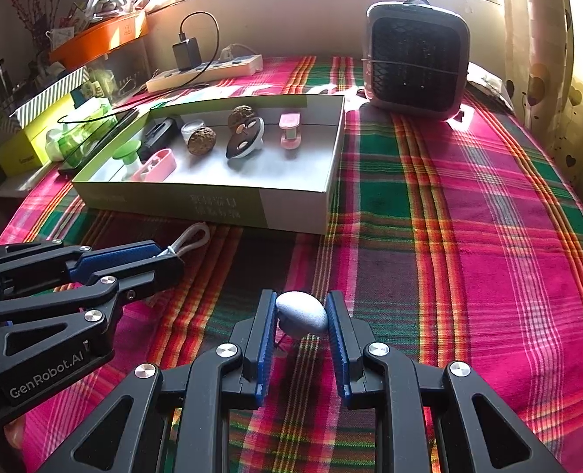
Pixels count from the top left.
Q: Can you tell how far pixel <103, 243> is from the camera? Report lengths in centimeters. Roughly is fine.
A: 19 cm.
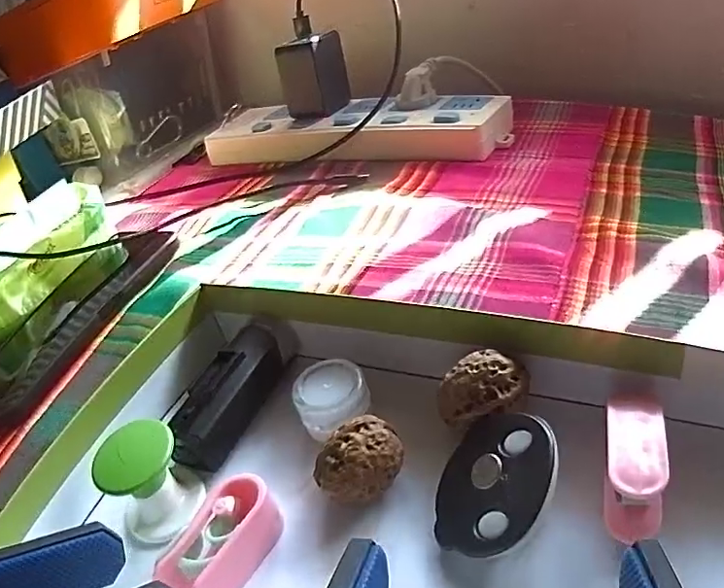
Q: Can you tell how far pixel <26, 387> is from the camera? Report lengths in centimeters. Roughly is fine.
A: 29 cm.
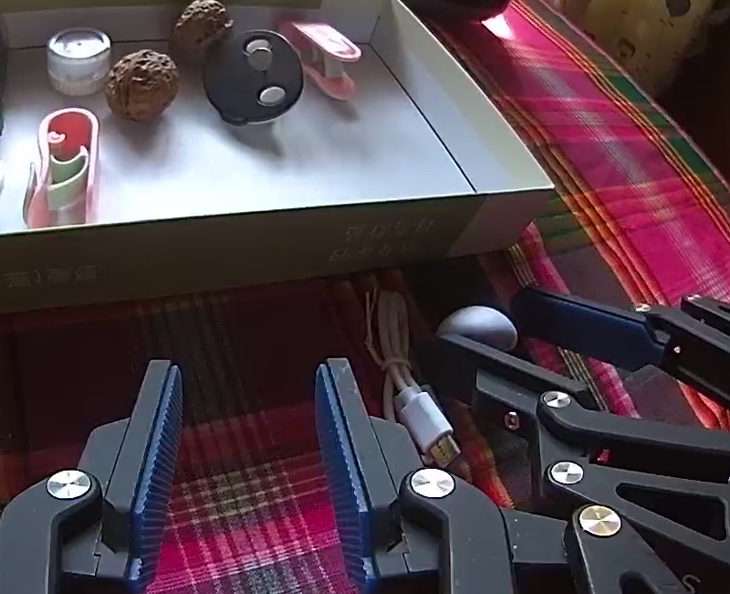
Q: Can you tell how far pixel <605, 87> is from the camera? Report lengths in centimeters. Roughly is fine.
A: 38 cm.
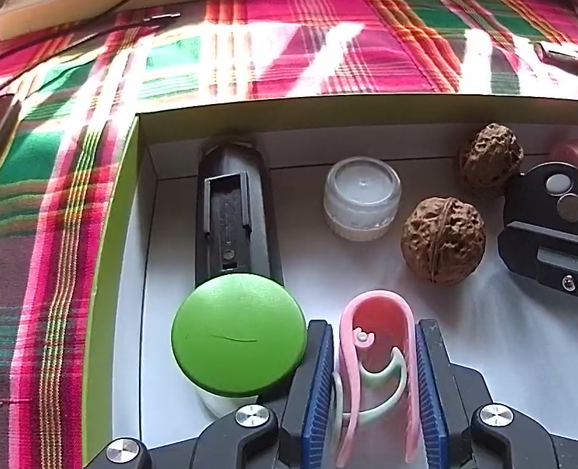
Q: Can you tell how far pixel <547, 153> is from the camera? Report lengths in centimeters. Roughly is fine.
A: 18 cm.
